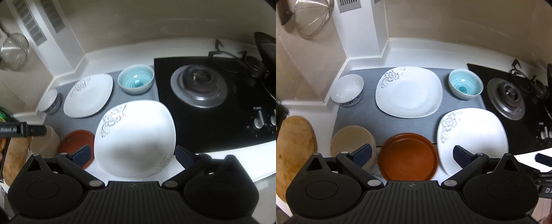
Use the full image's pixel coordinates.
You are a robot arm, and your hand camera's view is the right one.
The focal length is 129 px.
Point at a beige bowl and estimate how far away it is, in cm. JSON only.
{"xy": [352, 139], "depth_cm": 30.5}
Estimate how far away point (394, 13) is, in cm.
39.7
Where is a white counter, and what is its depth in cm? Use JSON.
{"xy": [414, 55], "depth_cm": 52.3}
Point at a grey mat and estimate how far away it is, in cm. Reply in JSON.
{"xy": [357, 118], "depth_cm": 36.6}
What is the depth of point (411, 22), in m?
0.436
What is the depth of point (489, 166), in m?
0.080
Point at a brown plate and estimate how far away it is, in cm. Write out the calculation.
Location: (408, 157)
Endpoints: (377, 157), (438, 157)
Size in pixels = 438 - 377 = 61 px
True size ≈ 15.2 cm
Distance from the camera = focal length * true size / size in pixels = 129 * 15.2 / 61 = 32.1 cm
